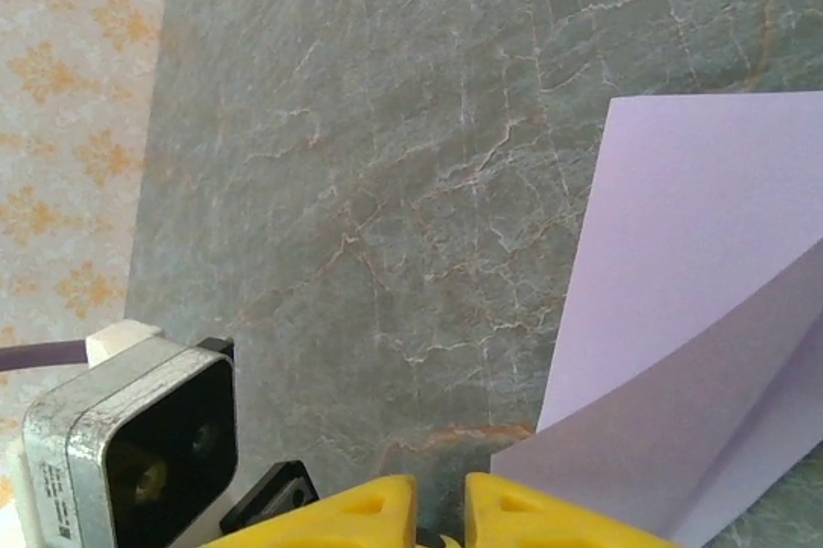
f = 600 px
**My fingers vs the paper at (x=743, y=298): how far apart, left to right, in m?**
0.066 m right.

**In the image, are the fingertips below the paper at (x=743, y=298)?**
Yes.

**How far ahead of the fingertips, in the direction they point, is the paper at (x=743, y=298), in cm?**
Roughly 4.6 cm.

